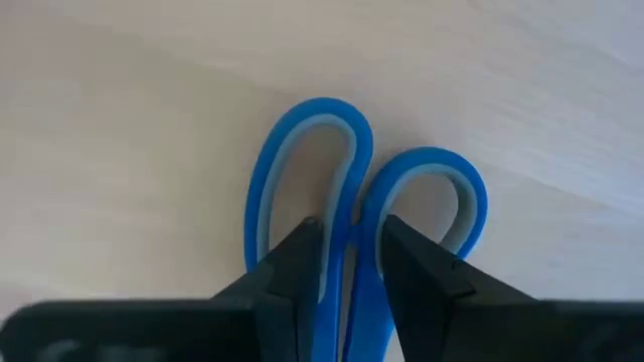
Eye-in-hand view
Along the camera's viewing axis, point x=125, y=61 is 4.2 inches out.
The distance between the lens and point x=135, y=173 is 4.4 inches.
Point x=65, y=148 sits 4.3 inches from the camera.
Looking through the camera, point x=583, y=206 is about 4.7 inches away.
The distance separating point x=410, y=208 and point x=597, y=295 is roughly 3.3 inches.
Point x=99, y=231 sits 4.5 inches from the camera.
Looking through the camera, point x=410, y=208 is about 4.4 inches away.
